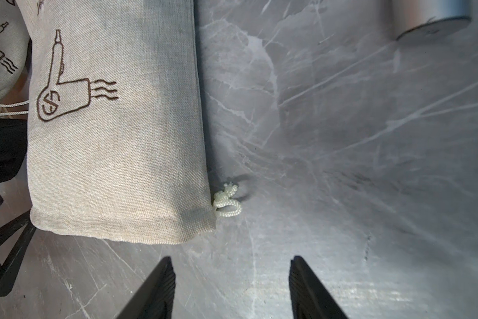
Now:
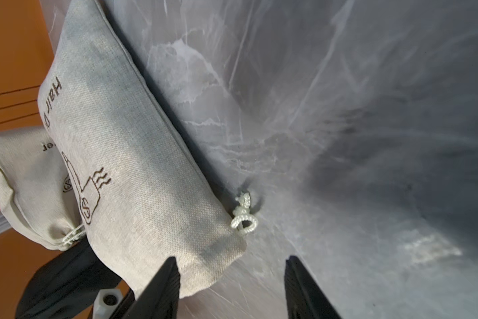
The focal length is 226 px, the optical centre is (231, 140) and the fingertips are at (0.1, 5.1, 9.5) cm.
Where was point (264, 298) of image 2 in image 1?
[184, 275]
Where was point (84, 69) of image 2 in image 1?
out of view
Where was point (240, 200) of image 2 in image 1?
[228, 187]
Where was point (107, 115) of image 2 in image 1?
[151, 40]
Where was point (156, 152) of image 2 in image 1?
[181, 107]
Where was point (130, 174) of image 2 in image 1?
[147, 108]
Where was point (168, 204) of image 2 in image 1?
[172, 157]
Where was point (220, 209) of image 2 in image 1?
[208, 186]
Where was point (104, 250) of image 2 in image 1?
[48, 157]
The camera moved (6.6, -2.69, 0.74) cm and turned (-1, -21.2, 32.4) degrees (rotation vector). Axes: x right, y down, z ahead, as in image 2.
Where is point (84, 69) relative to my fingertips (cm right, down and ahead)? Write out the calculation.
Same point in image 1: out of view, so can't triangulate
Depth ~ 17.6 cm
Right of the camera ~ -11.5 cm
Down from the camera ~ -5.2 cm
From the fingertips = (right, down, depth) - fingertips = (-11.5, -5.2, 17.6) - (0.1, 5.1, 9.5) = (-11.6, -10.3, 8.1) cm
Between the fingers? no
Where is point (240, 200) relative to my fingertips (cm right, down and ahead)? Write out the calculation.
Same point in image 1: (228, 187)
Lens distortion: small
With the camera's turn undone = (228, 187) rotated by (1, 21.2, -32.4) degrees = (338, 156)
Parallax in x = 338 - 240 = 98 px
Pixels from centre = 338 - 231 = 107 px
Depth = (focal length * move right - pixels from centre * move ahead) / parallax = (226 * 6.6 - 107 * 0.74) / 98 = (1491.6 - 79.18) / 98 = 1412.42 / 98 = 14.4 cm
Right of the camera ~ 0.6 cm
Down from the camera ~ 3.6 cm
From the fingertips = (right, down, depth) - fingertips = (0.6, 3.6, 14.4) - (0.1, 5.1, 9.5) = (0.5, -1.5, 4.9) cm
Between the fingers? no
